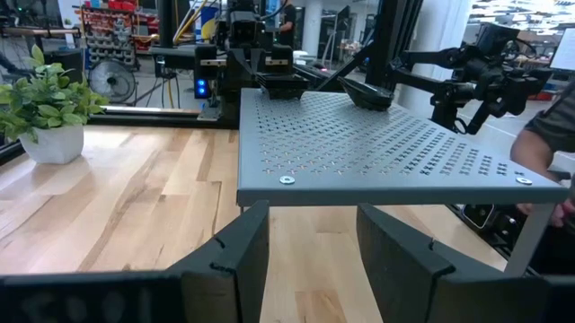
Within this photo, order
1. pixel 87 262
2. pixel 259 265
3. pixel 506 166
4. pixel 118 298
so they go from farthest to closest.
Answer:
pixel 87 262, pixel 506 166, pixel 259 265, pixel 118 298

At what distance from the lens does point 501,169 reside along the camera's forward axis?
0.23m

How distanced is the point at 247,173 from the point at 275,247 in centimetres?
22.9

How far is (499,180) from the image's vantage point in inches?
8.13

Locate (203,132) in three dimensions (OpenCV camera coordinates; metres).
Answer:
(-0.223, -0.083, 0.749)

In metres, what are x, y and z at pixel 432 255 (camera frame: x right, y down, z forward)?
(0.033, 0.021, 0.067)

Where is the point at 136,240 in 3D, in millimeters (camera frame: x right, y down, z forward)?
(-207, 102, 389)

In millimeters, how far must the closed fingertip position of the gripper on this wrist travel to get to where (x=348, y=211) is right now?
369

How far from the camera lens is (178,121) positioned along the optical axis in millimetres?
775

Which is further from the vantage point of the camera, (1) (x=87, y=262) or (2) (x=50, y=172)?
(2) (x=50, y=172)

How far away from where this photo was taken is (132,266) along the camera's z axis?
35.3cm

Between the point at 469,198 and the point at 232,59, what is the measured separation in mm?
482

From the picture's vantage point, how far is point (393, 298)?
77 millimetres

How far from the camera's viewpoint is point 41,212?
424mm

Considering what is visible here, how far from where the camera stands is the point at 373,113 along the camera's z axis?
0.38 m

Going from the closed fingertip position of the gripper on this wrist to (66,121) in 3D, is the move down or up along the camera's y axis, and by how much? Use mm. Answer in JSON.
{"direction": "up", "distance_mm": 95}

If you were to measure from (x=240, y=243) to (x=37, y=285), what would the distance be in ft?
0.14

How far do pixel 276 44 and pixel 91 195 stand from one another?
0.43 meters

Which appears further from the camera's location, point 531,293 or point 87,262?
point 87,262

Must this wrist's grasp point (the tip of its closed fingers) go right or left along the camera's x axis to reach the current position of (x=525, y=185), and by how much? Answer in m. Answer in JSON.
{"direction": "right", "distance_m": 0.156}

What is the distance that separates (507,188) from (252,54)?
1.516ft

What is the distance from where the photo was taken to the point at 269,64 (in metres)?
0.57

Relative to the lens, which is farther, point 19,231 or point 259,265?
point 19,231

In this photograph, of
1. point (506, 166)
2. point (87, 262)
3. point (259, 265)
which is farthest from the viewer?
point (87, 262)

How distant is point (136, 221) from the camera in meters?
0.42

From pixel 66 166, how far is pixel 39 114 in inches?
4.07

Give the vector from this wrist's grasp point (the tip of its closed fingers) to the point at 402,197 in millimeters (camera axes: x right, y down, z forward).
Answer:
(63, 3, 79)
